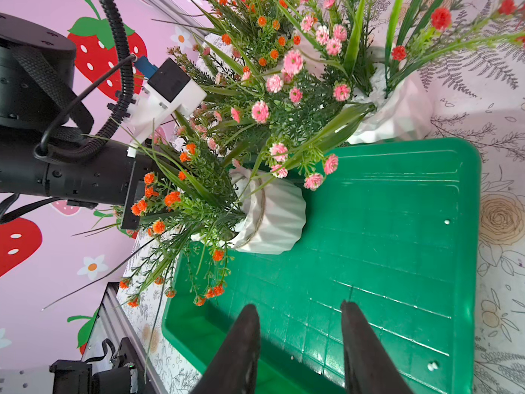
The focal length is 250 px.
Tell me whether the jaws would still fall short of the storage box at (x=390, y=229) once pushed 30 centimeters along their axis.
No

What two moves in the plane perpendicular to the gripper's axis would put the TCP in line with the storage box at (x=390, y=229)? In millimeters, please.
92 millimeters to the right, 72 millimeters down

